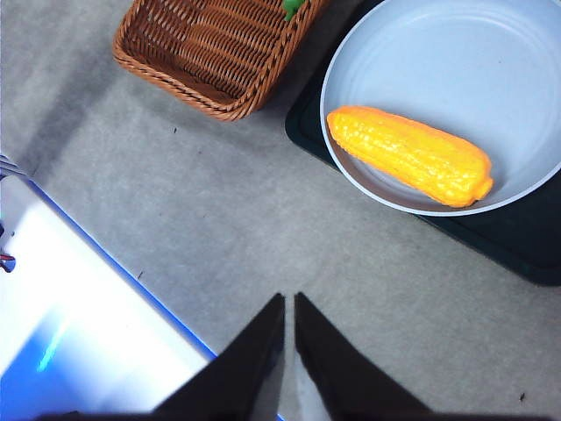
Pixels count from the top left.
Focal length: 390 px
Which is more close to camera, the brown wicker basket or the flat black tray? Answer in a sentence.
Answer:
From the camera's viewpoint, the closer of the brown wicker basket and the flat black tray is the flat black tray.
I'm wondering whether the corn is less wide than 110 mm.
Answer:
yep
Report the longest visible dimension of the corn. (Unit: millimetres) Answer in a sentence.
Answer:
End to end, the corn spans about 136 mm.
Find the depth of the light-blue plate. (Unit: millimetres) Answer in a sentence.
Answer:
The estimated depth of the light-blue plate from the camera is 335 mm.
